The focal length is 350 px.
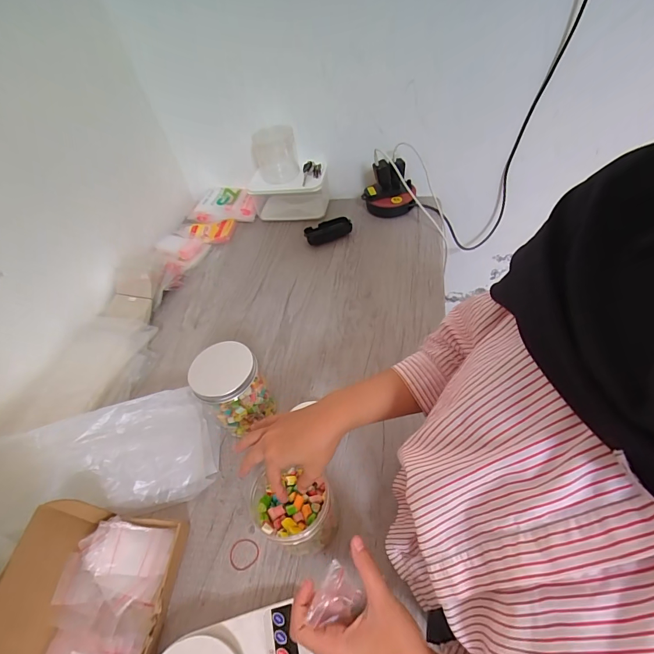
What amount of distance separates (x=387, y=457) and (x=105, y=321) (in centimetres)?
59.0

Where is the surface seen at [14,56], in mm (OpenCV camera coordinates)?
(-824, -712, 930)

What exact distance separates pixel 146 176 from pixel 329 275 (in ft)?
2.342

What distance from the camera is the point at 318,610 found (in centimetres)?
29.1

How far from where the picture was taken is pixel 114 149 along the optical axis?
1.030m

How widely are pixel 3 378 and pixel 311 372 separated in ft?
1.719

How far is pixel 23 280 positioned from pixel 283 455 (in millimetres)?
635

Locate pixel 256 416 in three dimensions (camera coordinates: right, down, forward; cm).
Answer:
(-10.3, 13.0, 51.2)

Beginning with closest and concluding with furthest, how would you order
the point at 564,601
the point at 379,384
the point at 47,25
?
the point at 564,601
the point at 379,384
the point at 47,25

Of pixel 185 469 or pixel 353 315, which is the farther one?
pixel 353 315

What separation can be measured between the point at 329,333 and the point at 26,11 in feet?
3.516

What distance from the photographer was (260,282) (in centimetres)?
77.2

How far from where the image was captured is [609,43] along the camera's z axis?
0.614m

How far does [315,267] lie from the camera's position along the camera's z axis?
776mm

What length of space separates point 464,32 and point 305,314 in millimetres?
540

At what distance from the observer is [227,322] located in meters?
0.720

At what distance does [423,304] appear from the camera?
0.667m

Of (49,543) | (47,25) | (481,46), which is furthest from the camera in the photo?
(47,25)

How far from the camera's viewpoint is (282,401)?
0.565 meters

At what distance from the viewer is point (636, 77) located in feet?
2.138

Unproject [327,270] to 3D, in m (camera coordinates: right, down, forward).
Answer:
(0.002, -0.123, 0.773)

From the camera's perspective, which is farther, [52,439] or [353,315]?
[353,315]

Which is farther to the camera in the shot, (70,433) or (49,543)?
(70,433)
